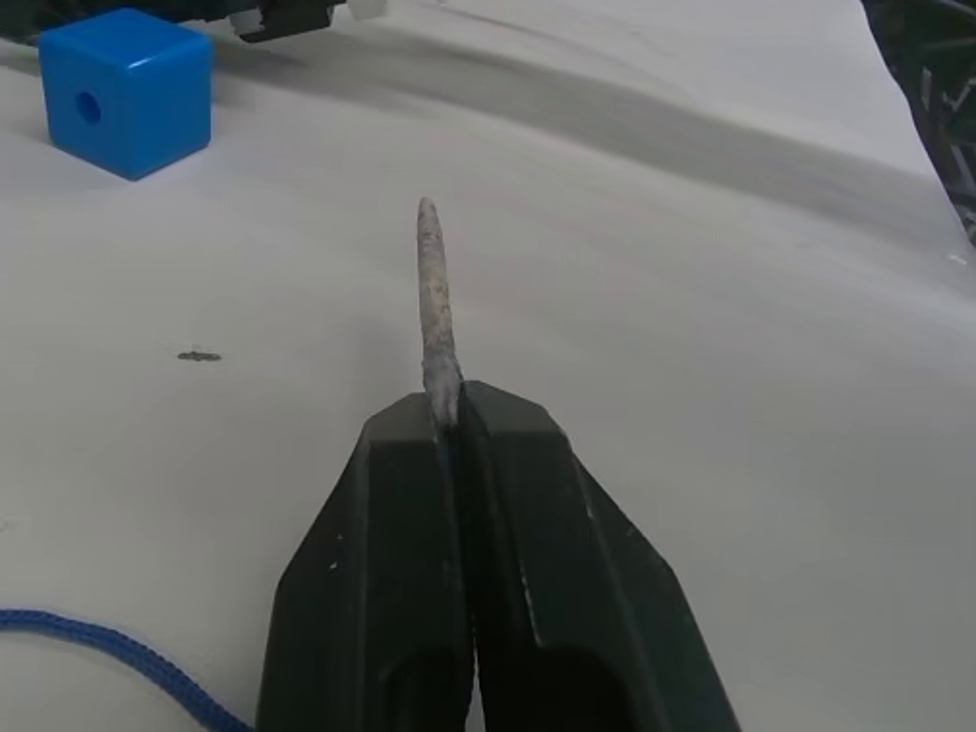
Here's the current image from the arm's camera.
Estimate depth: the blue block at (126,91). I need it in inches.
Approx. 6.7in
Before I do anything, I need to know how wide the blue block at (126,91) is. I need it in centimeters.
Approx. 3.9cm
